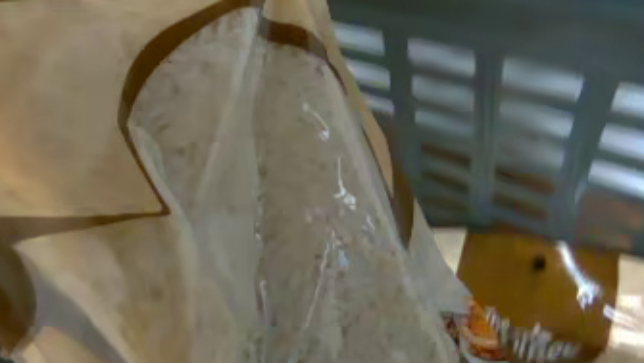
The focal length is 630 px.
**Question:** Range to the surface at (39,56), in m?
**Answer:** 0.098 m or so.

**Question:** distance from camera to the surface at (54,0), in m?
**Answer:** Approximately 0.101 m.

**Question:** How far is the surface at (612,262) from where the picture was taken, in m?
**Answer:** It's 0.298 m away.

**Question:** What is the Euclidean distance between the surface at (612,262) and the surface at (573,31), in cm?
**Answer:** roughly 12.1 cm

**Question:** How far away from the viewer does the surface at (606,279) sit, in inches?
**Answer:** The camera is 11.6 in from the surface at (606,279).

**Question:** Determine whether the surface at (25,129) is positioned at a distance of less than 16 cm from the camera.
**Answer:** yes

